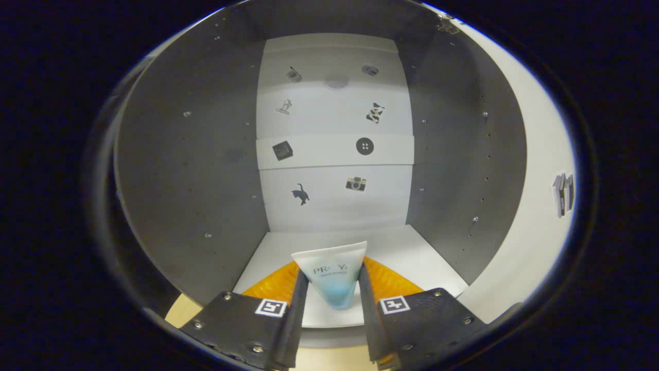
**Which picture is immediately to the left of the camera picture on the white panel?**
A dark, animal-like silhouette

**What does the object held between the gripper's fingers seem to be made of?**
It seems to be made of soft plastic.

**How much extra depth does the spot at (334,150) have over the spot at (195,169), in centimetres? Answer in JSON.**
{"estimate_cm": 19.2}

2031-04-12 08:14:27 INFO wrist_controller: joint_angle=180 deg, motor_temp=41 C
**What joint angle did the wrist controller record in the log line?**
The wrist controller recorded a joint angle of 180 degrees.

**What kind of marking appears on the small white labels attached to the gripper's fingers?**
Black-and-white square fiducial markers

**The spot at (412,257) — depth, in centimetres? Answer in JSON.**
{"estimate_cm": 23.4}

